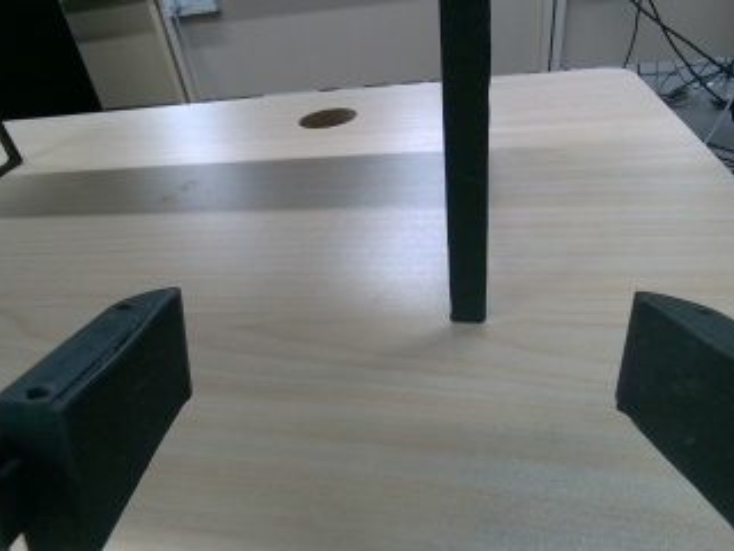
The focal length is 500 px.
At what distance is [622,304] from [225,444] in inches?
4.13

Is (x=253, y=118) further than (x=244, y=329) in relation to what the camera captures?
Yes

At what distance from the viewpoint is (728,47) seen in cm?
100.7

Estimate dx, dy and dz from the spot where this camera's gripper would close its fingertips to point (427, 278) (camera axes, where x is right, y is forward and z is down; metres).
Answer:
(0.012, 0.038, -0.006)

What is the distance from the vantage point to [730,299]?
0.130 meters

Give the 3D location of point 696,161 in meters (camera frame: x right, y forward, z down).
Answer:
(0.128, 0.196, -0.044)

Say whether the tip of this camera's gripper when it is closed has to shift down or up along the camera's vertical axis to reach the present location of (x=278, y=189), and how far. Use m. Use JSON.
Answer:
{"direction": "up", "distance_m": 0.044}

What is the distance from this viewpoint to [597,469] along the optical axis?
0.095 meters

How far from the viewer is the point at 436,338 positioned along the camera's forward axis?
12.9 cm

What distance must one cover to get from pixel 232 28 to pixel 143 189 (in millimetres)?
995

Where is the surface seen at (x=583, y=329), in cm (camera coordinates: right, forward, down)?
(5.4, 12.6, 1.4)

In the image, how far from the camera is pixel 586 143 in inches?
8.77

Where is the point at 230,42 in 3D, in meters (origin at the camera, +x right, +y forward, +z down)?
(-0.302, 1.091, -0.514)

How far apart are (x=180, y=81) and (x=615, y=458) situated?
49.20 inches

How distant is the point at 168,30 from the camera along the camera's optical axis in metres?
1.086

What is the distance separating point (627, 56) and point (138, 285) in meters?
1.169

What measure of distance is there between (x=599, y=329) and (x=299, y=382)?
0.248ft

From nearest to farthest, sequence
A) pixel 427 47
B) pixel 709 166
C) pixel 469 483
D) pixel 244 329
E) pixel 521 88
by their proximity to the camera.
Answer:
1. pixel 469 483
2. pixel 244 329
3. pixel 709 166
4. pixel 521 88
5. pixel 427 47

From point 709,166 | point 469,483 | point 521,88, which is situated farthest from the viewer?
point 521,88

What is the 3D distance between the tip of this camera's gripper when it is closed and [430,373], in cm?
2.0

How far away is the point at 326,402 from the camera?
11.5cm

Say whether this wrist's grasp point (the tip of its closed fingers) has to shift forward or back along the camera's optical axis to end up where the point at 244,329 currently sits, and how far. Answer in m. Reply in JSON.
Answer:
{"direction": "forward", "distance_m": 0.027}

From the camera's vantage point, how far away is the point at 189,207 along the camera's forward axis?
8.27 inches

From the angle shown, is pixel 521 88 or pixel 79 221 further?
pixel 521 88

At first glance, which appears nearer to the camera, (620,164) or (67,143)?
(620,164)

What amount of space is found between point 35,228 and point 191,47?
1053mm

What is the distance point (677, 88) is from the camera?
43.39 inches
